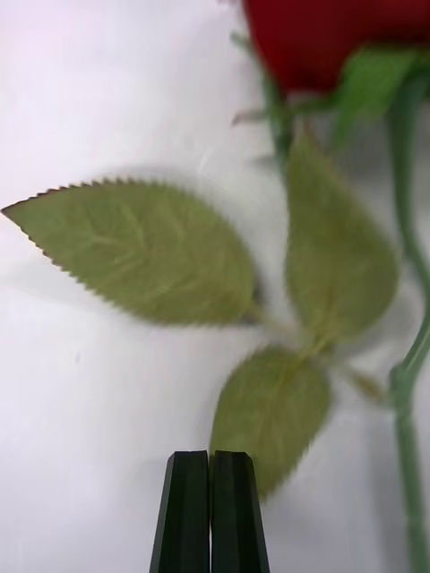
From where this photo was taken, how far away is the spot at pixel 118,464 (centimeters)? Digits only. 12.3
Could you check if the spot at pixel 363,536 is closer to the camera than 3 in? no
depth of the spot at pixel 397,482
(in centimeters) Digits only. 11.2
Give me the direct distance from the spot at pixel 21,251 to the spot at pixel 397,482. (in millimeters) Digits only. 156
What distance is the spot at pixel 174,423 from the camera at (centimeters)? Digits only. 12.2
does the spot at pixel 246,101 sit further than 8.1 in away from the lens no
